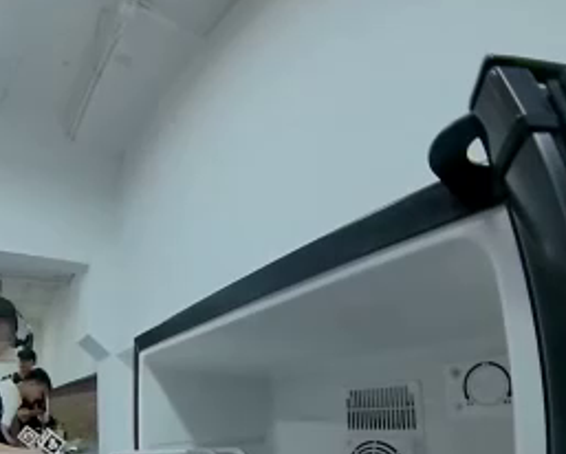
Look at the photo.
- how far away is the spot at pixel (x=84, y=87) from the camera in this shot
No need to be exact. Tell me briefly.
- Maybe 82 inches.
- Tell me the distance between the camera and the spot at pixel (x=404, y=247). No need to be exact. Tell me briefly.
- Roughly 6 inches.
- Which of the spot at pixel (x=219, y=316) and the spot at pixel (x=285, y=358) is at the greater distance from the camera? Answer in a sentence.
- I'd go with the spot at pixel (x=285, y=358).
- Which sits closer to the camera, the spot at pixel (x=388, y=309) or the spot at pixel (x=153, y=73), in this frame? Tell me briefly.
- The spot at pixel (x=388, y=309), it seems.
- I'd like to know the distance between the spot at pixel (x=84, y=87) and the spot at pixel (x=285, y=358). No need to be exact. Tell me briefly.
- ~96 inches
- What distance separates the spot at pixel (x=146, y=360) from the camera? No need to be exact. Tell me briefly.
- 13 inches, roughly.
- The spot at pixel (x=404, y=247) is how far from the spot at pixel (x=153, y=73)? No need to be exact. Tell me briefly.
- About 90 inches.
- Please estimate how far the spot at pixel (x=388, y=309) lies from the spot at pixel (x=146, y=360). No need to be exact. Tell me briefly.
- About 11 inches, straight-line.
